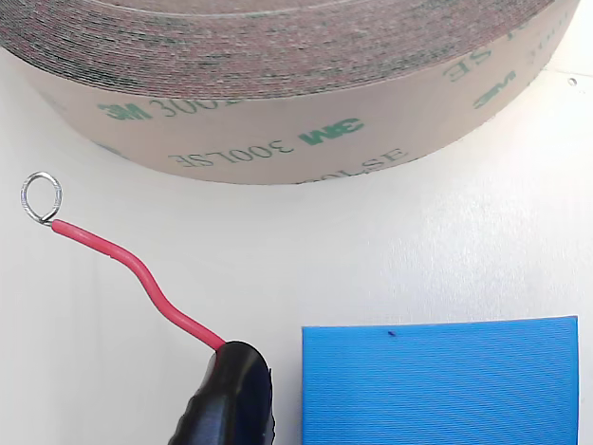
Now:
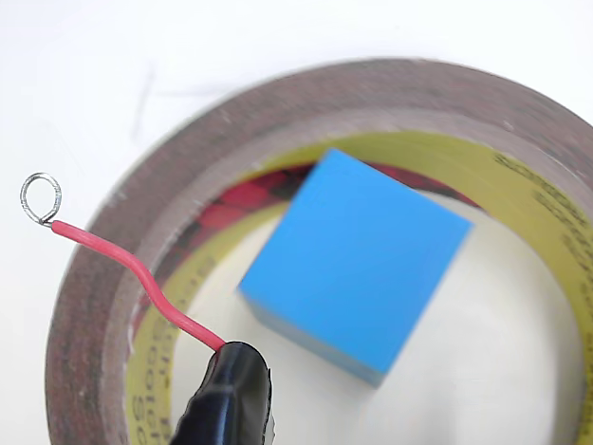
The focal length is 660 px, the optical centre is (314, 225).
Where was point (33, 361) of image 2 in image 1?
out of view
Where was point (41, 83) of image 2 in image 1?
out of view
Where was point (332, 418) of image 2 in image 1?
out of view
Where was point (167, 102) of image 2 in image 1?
out of view
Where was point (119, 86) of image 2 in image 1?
out of view
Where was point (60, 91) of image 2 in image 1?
out of view
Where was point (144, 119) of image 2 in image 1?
out of view
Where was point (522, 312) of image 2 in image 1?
out of view
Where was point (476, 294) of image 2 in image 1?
out of view
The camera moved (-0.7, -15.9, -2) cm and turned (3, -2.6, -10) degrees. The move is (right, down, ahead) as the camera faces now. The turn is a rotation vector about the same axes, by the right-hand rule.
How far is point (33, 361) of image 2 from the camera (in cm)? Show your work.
Match in image 1: out of view, so can't triangulate
Depth ≈ 21.9 cm
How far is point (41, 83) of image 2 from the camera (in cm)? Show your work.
Match in image 1: out of view, so can't triangulate
Depth ≈ 25.9 cm
